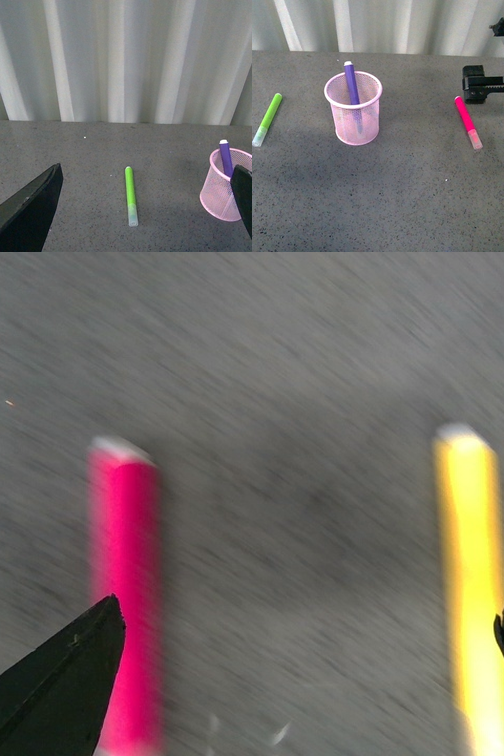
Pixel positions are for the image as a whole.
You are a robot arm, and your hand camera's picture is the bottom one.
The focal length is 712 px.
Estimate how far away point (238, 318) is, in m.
0.27
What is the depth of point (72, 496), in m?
0.25
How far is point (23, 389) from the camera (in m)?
0.26
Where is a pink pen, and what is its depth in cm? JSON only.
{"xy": [126, 568], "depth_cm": 24.5}
